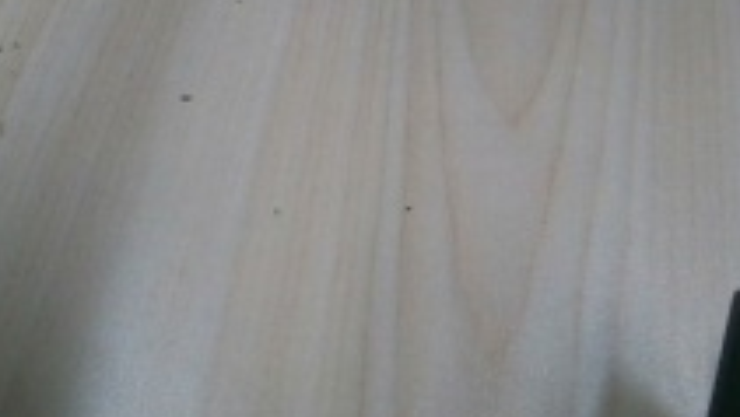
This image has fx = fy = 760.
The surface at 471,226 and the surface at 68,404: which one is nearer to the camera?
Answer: The surface at 68,404.
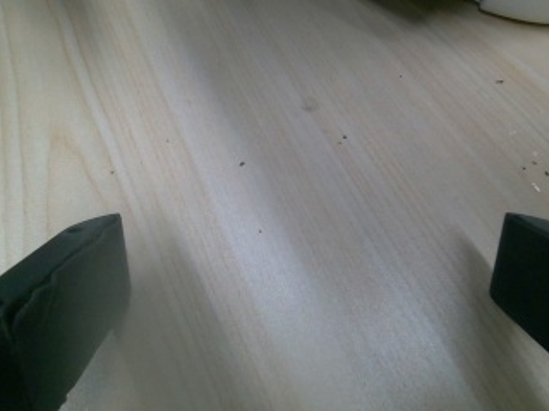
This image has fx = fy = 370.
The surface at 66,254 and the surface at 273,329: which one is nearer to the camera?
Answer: The surface at 66,254.
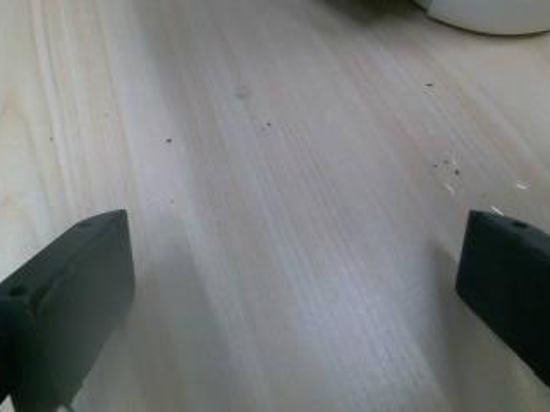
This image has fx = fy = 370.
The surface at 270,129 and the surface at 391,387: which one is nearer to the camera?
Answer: The surface at 391,387.
